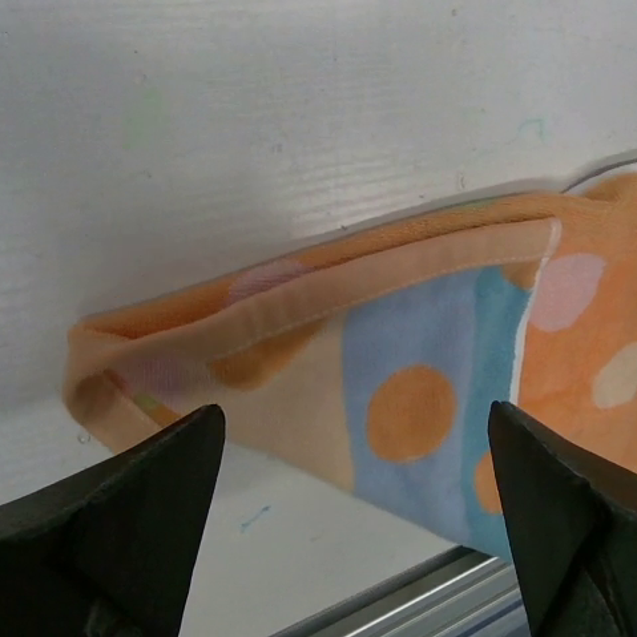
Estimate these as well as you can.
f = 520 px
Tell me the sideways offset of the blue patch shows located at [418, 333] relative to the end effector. right: 22 mm
